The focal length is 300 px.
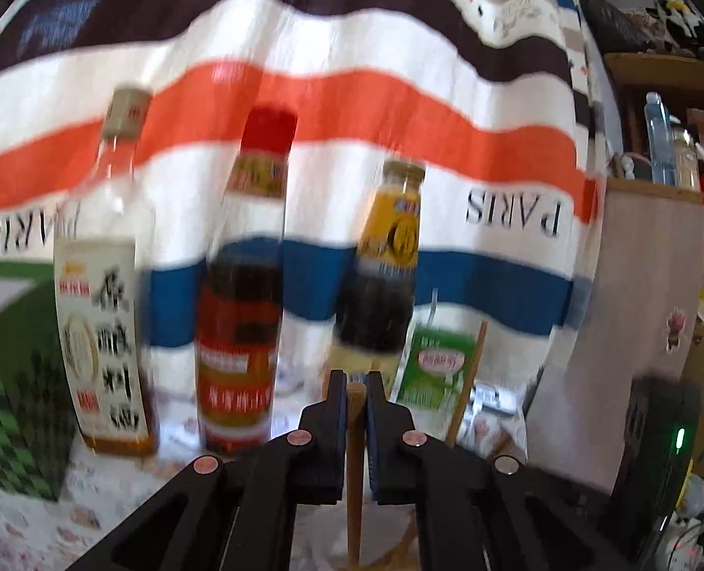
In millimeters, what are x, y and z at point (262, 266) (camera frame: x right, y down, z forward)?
(-57, -13, 186)

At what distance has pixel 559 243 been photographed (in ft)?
0.75

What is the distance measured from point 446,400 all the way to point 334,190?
0.23 m

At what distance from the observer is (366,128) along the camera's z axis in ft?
0.66

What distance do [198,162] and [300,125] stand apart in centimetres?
8.7

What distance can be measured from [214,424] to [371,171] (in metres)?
0.22

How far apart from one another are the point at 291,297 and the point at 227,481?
177 mm

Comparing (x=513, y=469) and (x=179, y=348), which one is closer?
(x=513, y=469)

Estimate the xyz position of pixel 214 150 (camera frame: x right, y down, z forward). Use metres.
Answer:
(-0.089, -0.089, 0.168)

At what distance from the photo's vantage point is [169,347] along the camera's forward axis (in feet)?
0.62

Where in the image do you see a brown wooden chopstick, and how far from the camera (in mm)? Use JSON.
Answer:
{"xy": [354, 474], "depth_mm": 107}

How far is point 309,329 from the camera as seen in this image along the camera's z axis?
0.24m

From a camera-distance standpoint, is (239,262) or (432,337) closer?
(239,262)

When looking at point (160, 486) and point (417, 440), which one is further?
point (160, 486)

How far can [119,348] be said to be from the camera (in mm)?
139

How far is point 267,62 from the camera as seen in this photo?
179 millimetres

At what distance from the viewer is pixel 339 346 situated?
0.23 meters

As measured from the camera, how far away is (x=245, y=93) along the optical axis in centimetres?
17.2
